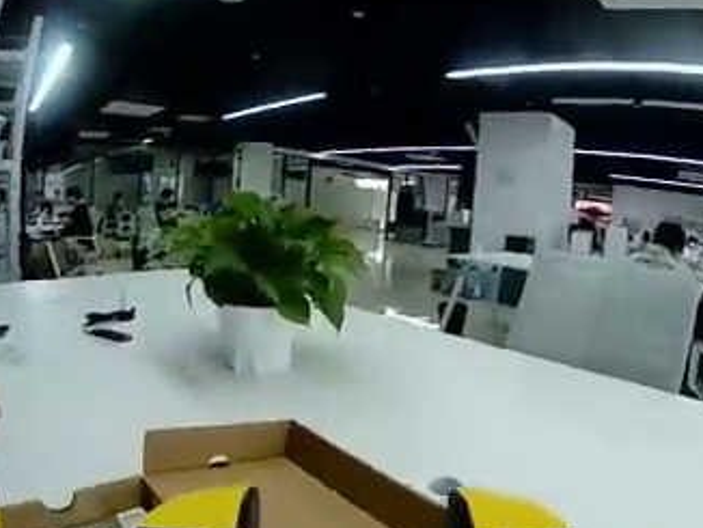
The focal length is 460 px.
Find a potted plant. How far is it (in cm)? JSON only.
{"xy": [266, 259], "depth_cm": 74.3}
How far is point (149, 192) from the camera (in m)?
5.05
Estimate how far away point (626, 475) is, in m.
0.48
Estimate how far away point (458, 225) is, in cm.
516.6
